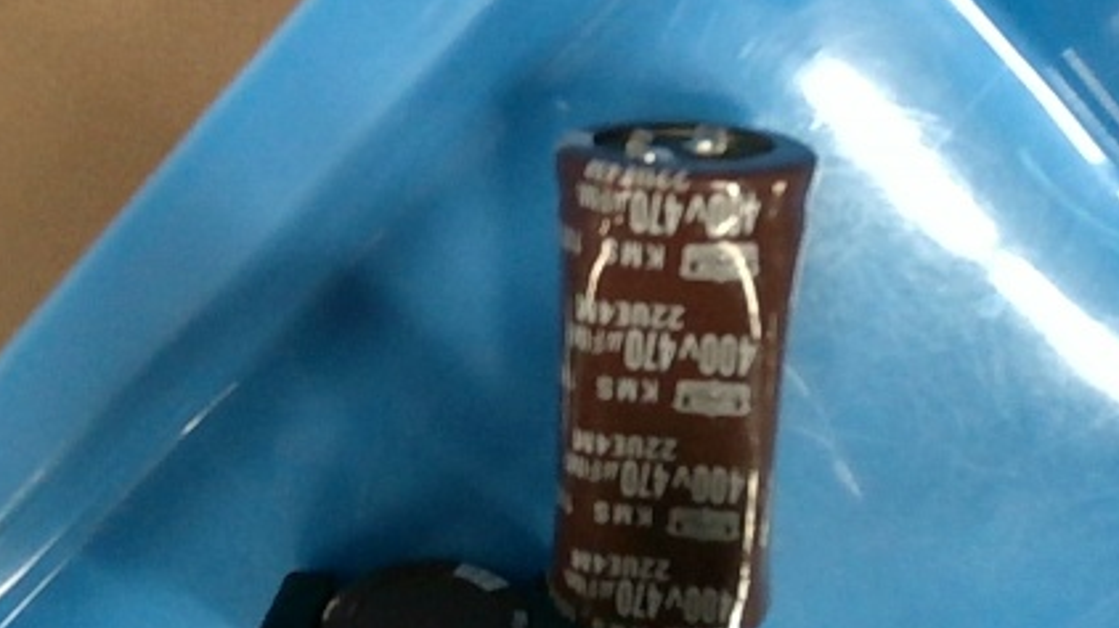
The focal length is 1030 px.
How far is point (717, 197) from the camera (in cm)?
10.5
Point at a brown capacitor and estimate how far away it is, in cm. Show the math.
Position in the image: (682, 215)
Opposite edges: (564, 385), (779, 390)
Size in pixels = √((779 − 564)² + (390 − 385)²) = 215 px
True size ≈ 2.4 cm
Depth = focal length × true size / size in pixels = 1030 × 2.4 / 215 = 11.5 cm
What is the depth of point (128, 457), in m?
0.151
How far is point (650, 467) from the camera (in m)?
0.117
